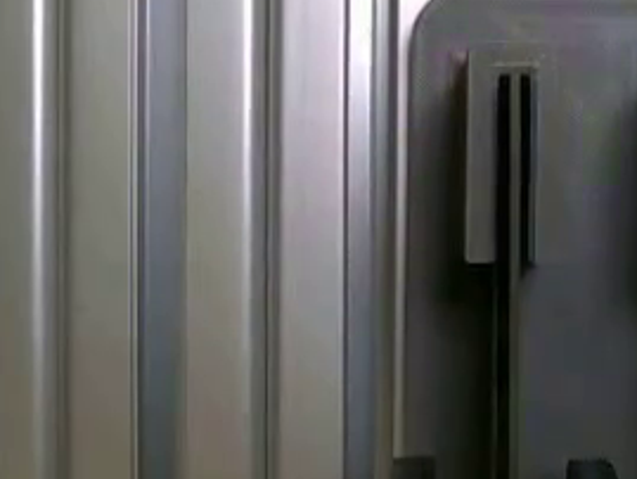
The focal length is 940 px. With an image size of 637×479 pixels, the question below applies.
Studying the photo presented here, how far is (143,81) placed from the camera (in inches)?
7.19

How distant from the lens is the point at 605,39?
0.167 meters

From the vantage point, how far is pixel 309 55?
0.588ft

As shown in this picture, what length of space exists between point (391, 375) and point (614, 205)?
0.173 ft

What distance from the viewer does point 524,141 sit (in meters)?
0.147

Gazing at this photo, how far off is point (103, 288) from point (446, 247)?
2.59 inches

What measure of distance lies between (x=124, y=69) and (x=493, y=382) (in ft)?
0.300

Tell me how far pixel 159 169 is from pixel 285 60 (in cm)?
3.2

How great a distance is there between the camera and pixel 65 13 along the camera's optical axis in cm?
18.4

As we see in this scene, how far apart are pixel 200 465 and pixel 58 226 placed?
5.3 centimetres

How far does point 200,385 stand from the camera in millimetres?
182

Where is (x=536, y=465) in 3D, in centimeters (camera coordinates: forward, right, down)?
(16.8, 4.0, 4.2)

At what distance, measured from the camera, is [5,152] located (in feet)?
0.607

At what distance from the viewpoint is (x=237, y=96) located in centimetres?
18.1

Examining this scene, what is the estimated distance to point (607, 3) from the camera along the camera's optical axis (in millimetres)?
167

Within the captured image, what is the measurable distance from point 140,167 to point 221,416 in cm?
5.0

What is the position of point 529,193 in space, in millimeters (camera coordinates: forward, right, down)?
(147, 34, -7)

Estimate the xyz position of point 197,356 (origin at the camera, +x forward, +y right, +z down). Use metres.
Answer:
(0.182, -0.023, 0.022)
